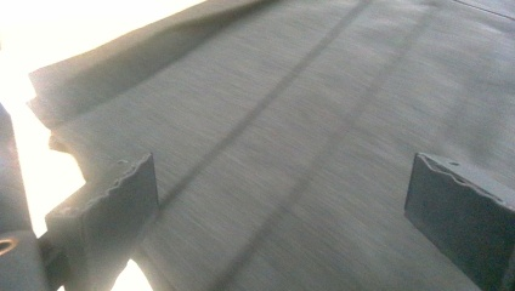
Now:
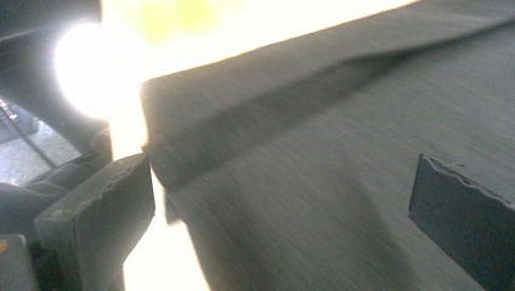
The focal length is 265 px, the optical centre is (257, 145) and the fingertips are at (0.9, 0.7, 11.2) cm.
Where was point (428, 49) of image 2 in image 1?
[238, 14]
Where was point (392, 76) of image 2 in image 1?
[216, 35]
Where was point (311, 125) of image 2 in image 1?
[159, 76]
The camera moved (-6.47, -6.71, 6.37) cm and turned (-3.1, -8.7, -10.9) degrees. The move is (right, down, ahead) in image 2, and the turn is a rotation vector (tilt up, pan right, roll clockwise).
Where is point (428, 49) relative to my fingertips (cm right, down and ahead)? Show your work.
Match in image 1: (238, 14)
Lens distortion: small
Corrected for the turn = (238, 14) rotated by (3.1, 8.7, 10.9) degrees = (306, -3)
Shift in x = 306 - 428 = -122 px
Pixels from centre = 306 - 257 = 49 px
Depth = (focal length * move right - pixels from centre * move ahead) / shift = (265 * (-6.47) - 49 * 6.37) / (-122) = (-1714.55 - 312.13) / (-122) = -2026.68 / (-122) = 16.6 cm
Right of the camera = (x - centre x) * depth / focal length = (428 - 257) * 16.6 / 265 = 10.7 cm
Down from the camera = (y - centre y) * depth / focal length = (49 - 145) * 16.6 / 265 = -6.0 cm
From the fingertips = (right, down, depth) - fingertips = (10.7, -6.0, 16.6) - (0.9, 0.7, 11.2) = (9.8, -6.7, 5.4) cm
Between the fingers? no
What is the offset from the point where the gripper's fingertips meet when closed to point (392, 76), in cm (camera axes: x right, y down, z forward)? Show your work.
Match in image 1: (216, 35)
Lens distortion: small
Corrected for the turn = (216, 35) rotated by (3.1, 8.7, 10.9) degrees = (279, 16)
Shift in x = 279 - 392 = -113 px
Pixels from centre = 279 - 257 = 22 px
Depth = (focal length * move right - pixels from centre * move ahead) / shift = (265 * (-6.47) - 22 * 6.37) / (-113) = (-1714.55 - 140.14) / (-113) = -1854.69 / (-113) = 16.4 cm
Right of the camera = (x - centre x) * depth / focal length = (392 - 257) * 16.4 / 265 = 8.4 cm
Down from the camera = (y - centre y) * depth / focal length = (76 - 145) * 16.4 / 265 = -4.3 cm
From the fingertips = (right, down, depth) - fingertips = (8.4, -4.3, 16.4) - (0.9, 0.7, 11.2) = (7.5, -5.0, 5.2) cm
Between the fingers? no
